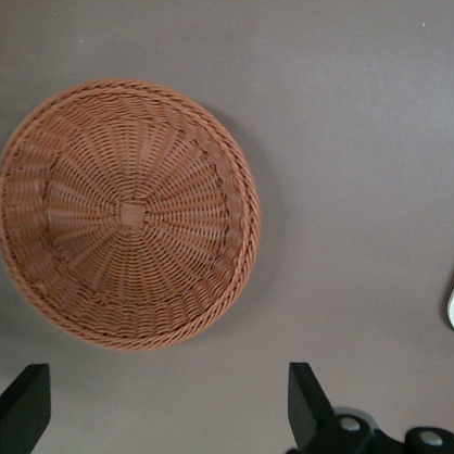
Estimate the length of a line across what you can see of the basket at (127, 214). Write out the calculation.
Physical span ≈ 28.6 cm
Edges: (125, 80), (125, 349)
Span in pixels = 349 - 80 = 269 px
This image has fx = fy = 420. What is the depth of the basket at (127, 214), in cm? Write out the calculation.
Distance = focal length * physical span / span in pixels = 420 * 28.6 / 269 = 44.7 cm
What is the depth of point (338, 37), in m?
0.45
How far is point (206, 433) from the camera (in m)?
0.53
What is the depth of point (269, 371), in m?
0.51
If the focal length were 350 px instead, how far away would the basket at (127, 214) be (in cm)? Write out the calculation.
Distance = focal length * physical span / span in pixels = 350 * 28.6 / 269 = 37.2 cm
